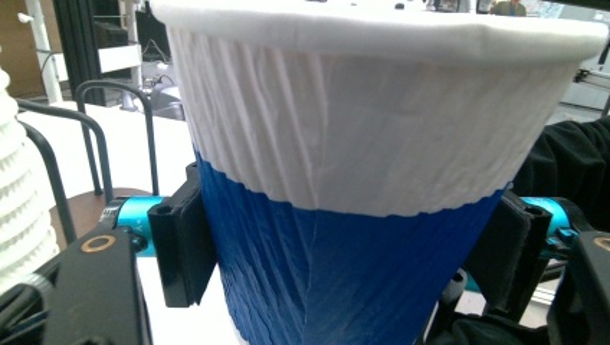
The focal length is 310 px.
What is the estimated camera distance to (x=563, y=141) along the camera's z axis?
1.050 ft

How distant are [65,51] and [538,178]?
1410 mm

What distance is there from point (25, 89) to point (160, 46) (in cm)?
182.7

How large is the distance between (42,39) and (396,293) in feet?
7.589

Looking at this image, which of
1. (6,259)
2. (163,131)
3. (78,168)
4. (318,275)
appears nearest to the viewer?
(318,275)

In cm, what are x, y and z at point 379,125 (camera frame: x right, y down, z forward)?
(1.1, -0.7, 4.7)

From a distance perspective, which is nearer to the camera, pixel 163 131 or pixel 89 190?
pixel 89 190

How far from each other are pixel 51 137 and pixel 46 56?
5.919 ft

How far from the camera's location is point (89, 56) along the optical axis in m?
1.121

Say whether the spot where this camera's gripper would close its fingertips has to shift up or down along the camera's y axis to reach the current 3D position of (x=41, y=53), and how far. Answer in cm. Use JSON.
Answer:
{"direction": "up", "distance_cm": 66.9}

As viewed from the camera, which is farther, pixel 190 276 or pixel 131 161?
pixel 131 161

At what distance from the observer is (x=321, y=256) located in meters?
0.060

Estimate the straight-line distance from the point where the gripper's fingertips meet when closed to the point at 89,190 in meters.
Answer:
0.339

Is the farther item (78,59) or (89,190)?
(78,59)

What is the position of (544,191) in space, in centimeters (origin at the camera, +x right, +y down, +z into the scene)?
(24.4, 2.0, 31.6)

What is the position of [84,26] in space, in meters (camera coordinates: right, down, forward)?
(-0.767, -0.506, 1.074)

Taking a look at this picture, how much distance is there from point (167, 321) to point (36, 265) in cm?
9.0

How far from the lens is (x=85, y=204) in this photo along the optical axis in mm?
307

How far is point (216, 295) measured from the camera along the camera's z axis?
0.253 m

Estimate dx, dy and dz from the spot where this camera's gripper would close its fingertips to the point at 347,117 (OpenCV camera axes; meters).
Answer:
(-0.003, -0.016, -0.067)

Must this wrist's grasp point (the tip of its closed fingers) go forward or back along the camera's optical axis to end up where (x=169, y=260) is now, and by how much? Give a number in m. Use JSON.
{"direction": "back", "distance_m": 0.037}

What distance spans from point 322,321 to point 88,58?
1.386 m

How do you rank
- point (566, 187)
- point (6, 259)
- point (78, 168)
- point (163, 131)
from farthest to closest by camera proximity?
point (163, 131), point (78, 168), point (566, 187), point (6, 259)

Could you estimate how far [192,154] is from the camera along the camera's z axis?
17.92 inches

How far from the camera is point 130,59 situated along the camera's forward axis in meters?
2.335

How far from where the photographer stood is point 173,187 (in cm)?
37.6

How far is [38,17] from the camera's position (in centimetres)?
163.2
